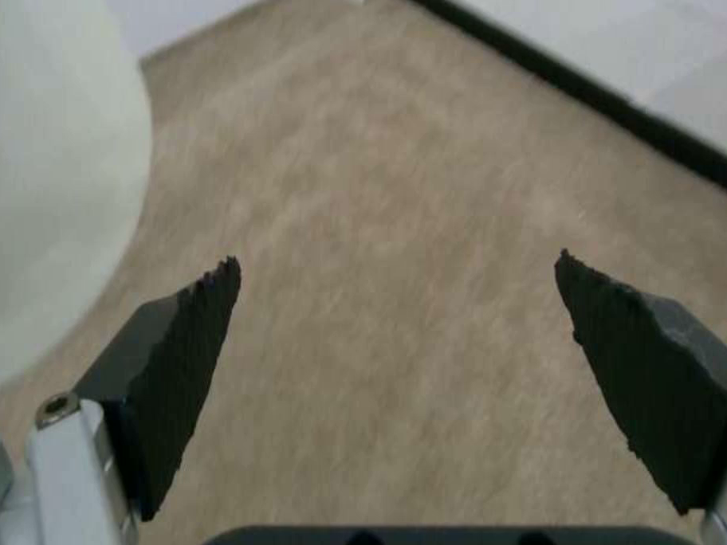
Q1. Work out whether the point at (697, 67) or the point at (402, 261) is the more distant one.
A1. the point at (697, 67)

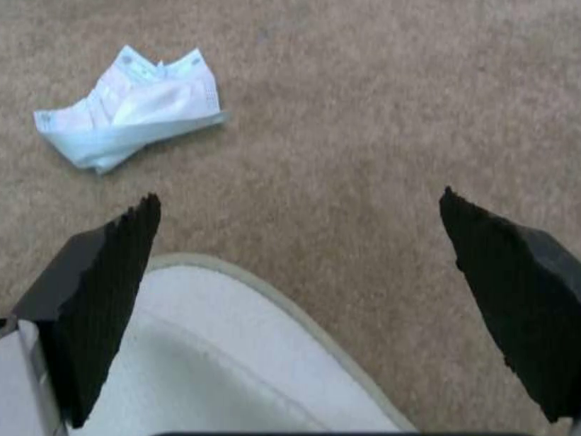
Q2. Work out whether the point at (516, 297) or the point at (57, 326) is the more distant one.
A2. the point at (516, 297)

